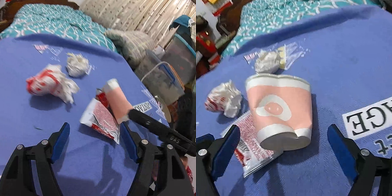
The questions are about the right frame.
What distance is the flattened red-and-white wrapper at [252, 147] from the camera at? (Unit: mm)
146 millimetres
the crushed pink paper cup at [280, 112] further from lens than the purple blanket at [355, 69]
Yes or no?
No
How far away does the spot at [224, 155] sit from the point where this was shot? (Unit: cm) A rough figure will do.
7 centimetres
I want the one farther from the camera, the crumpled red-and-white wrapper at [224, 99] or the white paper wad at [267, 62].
The white paper wad
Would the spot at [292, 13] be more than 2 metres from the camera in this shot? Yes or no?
No
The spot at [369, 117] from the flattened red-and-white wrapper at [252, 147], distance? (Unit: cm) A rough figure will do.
15 centimetres
